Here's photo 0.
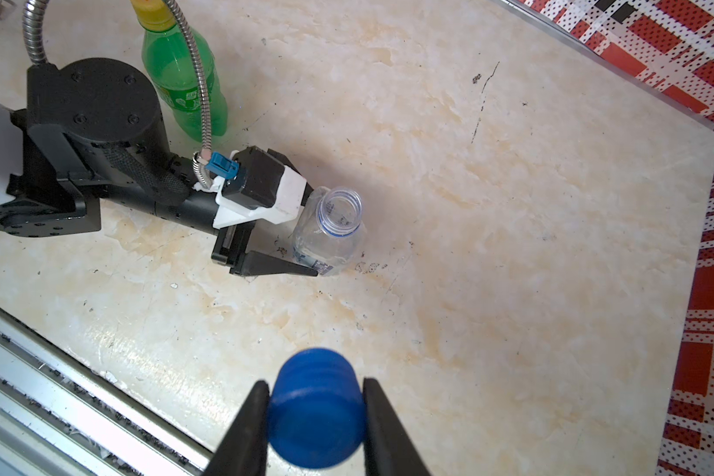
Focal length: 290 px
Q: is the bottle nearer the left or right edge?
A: Left.
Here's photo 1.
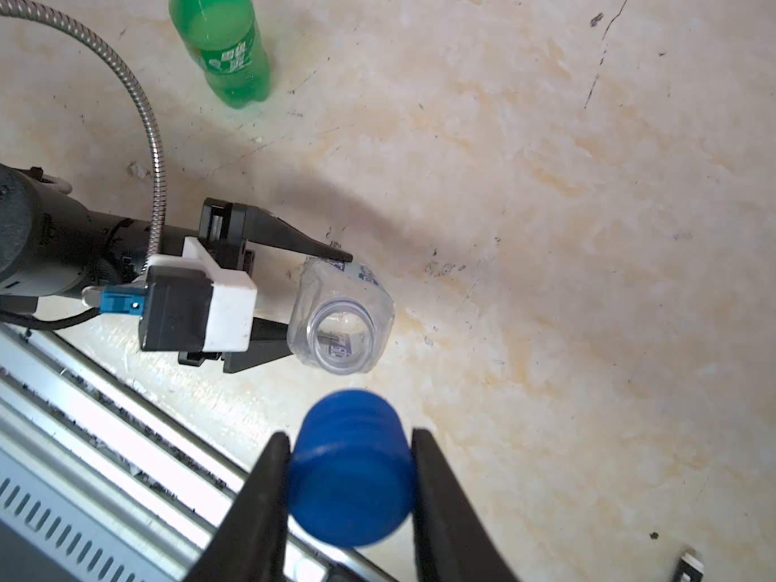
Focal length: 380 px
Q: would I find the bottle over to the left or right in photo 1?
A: Left.
